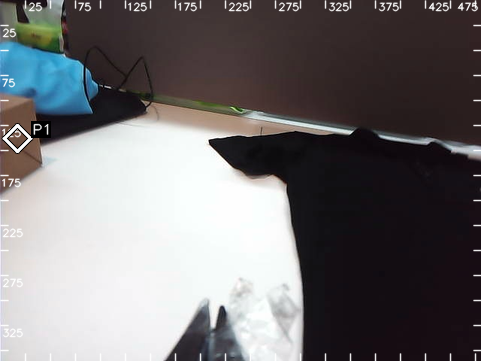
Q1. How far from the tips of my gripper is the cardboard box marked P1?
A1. 41 centimeters

